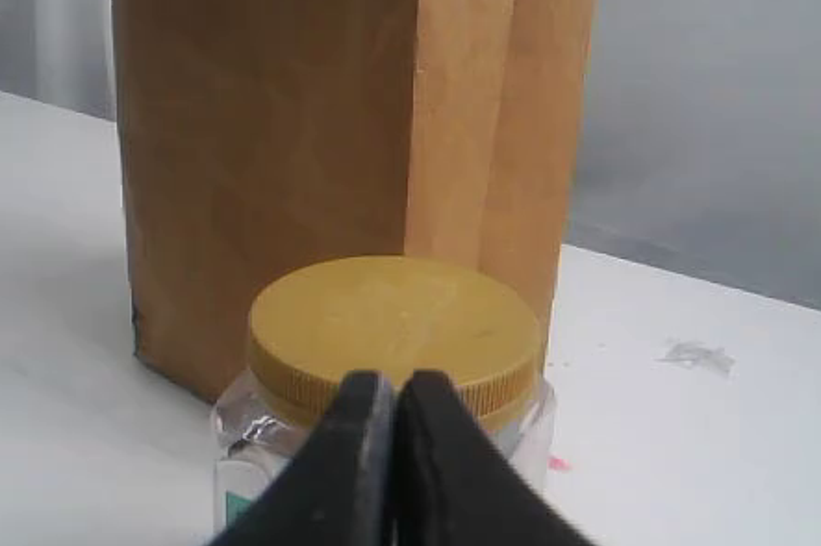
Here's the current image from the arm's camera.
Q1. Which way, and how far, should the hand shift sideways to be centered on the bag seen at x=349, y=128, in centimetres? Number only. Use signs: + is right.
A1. -1.2

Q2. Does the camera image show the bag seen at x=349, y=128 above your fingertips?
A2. yes

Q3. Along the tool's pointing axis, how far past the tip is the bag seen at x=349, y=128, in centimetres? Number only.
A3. 28.1

